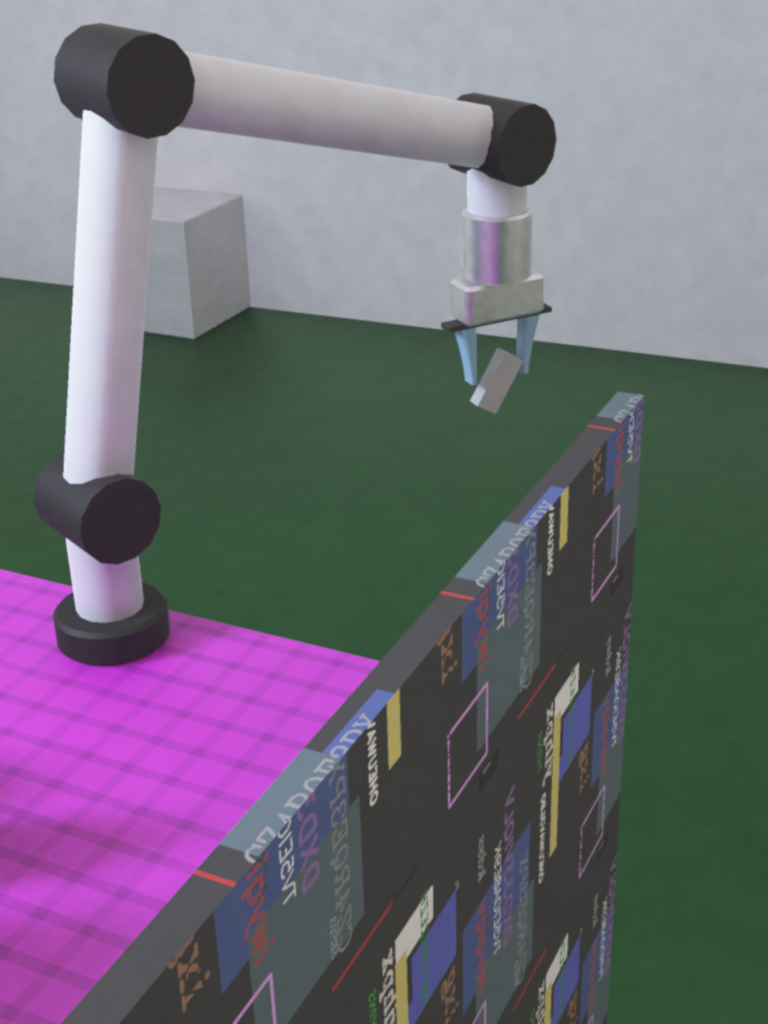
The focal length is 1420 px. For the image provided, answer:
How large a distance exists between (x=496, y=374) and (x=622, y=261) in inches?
89.24

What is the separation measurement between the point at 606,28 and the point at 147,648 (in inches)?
103.30

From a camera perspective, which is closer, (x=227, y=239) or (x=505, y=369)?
(x=505, y=369)

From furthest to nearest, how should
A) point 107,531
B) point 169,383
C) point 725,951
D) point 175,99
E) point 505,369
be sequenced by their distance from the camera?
point 169,383, point 725,951, point 505,369, point 107,531, point 175,99

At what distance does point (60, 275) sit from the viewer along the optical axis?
441.7 cm

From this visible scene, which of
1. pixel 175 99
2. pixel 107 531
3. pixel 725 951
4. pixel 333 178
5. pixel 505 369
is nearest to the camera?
pixel 175 99

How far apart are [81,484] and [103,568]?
81 mm

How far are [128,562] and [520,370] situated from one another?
503 mm

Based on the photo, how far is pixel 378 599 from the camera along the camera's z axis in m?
2.642

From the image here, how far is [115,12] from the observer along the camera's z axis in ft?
12.964

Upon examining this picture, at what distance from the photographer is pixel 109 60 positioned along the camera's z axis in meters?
1.079

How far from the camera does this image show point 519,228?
1.420 metres

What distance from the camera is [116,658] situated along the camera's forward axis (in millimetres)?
1265

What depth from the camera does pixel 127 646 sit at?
1264mm

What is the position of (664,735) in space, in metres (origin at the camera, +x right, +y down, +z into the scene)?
(0.441, 0.352, 2.239)

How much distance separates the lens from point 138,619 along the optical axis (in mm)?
1275

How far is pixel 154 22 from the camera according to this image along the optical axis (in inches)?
154.18

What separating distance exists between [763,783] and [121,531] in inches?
49.59

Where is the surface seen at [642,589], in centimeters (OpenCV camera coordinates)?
(48.1, 14.4, 264.8)

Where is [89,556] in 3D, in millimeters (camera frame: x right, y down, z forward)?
(-257, 39, 1243)

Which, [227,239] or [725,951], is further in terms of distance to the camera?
[227,239]

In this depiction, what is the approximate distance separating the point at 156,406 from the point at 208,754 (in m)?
2.444

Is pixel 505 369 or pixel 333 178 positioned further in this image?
pixel 333 178
